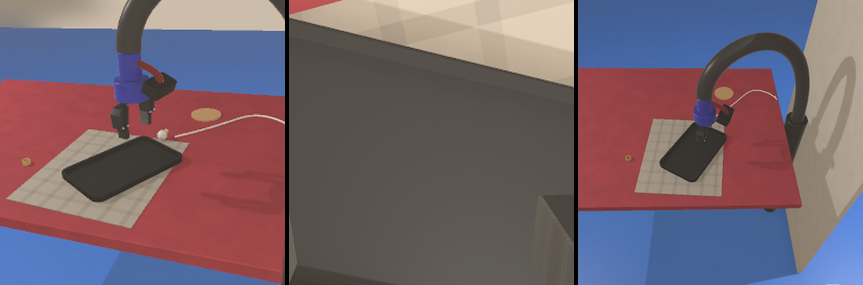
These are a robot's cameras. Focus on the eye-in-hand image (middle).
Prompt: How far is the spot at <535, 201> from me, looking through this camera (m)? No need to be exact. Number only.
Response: 0.23

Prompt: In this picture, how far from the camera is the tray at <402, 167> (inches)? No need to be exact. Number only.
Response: 9

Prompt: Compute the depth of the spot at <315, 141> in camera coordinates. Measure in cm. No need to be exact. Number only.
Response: 21

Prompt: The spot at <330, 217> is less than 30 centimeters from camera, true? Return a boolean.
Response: True

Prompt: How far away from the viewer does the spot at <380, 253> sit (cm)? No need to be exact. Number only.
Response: 24

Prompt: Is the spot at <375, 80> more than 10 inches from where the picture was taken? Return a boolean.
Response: False

